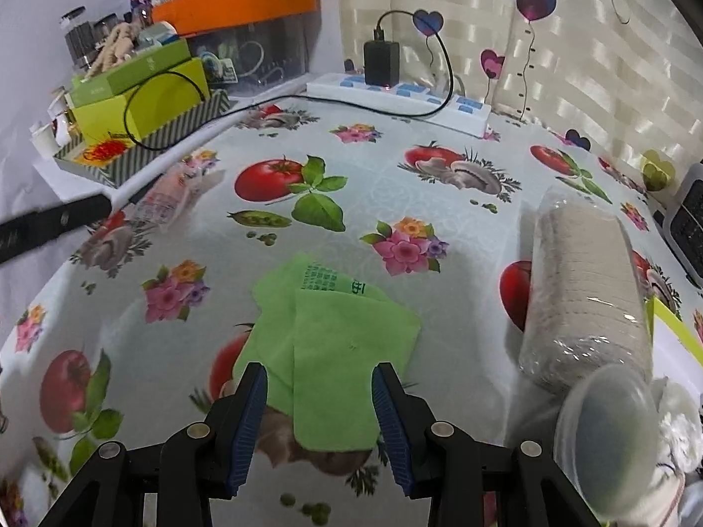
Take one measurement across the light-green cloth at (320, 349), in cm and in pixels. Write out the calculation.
Real size ~ 8.5 cm
Edge pixels: (293, 418), (350, 277)
Apparent size = sqrt((350 - 293)**2 + (418 - 277)**2) = 152 px
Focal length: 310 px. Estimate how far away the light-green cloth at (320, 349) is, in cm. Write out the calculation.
Depth = focal length * real size / apparent size = 310 * 8.5 / 152 = 17.3 cm
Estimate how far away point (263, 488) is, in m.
0.13
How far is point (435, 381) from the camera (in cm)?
15.2
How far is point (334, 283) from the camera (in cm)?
18.0
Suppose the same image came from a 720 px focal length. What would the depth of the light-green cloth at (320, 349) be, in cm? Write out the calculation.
Depth = focal length * real size / apparent size = 720 * 8.5 / 152 = 40.3 cm
